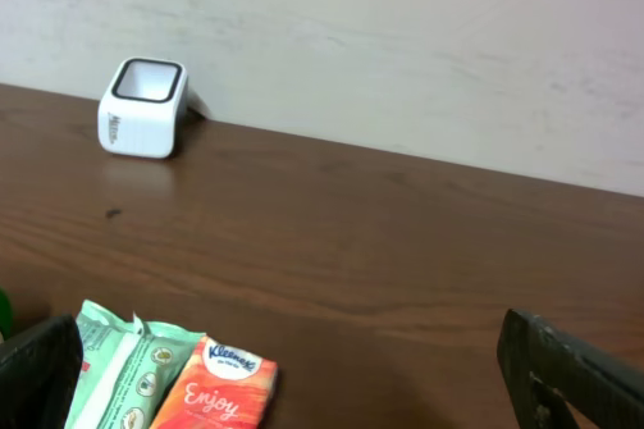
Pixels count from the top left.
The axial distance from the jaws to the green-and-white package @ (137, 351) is 4.1 inches.
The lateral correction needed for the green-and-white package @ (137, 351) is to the left.
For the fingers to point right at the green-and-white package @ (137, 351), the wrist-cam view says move down.
